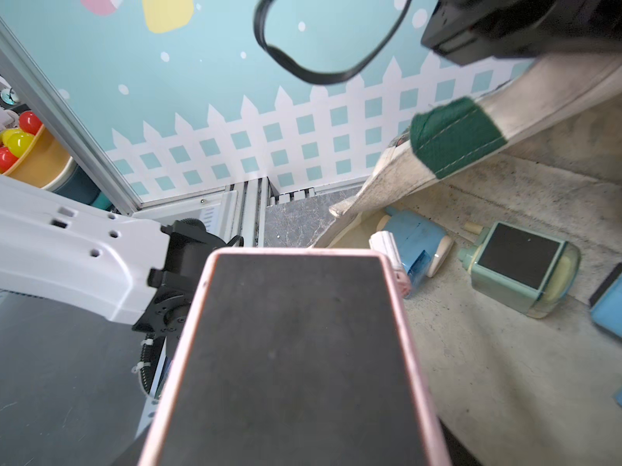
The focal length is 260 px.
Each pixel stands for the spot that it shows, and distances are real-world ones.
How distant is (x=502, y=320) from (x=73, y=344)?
52.1 cm

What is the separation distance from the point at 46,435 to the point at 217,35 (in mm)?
509

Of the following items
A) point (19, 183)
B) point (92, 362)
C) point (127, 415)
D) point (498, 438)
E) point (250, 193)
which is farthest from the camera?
point (250, 193)

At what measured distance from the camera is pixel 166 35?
362mm

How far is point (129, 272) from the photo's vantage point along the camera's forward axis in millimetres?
173

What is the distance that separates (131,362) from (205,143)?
34.1cm

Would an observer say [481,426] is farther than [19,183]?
Yes

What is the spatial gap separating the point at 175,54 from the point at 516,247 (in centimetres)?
47.6

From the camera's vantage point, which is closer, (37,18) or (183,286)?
(183,286)

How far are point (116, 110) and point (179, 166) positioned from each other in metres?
0.124

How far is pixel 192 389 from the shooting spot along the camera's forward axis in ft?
0.186

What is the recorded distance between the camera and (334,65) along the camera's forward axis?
407mm

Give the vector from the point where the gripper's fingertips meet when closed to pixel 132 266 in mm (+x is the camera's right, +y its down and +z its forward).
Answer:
(-120, -27, 80)

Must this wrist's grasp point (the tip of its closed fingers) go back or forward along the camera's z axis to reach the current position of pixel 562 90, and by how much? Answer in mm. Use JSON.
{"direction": "forward", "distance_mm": 24}

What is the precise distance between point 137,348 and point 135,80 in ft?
1.220

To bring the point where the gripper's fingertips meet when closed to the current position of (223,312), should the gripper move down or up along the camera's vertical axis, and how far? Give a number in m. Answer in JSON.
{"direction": "up", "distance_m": 0.030}

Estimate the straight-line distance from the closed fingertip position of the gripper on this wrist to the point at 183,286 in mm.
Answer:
136

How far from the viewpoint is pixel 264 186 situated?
510 millimetres

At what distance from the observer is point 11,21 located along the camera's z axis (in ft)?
1.093

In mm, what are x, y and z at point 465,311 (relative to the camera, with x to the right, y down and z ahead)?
(152, 72, 267)

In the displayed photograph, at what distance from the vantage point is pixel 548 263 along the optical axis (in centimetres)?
20.0

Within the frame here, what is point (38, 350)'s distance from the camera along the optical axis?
353mm

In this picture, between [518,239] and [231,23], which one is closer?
[518,239]

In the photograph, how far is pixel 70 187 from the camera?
1.558 ft

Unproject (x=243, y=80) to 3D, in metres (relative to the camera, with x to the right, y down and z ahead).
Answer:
(-0.109, -0.227, 0.408)

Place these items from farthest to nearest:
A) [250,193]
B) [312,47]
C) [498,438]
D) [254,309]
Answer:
[250,193]
[312,47]
[498,438]
[254,309]

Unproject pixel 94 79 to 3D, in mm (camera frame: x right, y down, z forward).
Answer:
(-337, -223, 386)
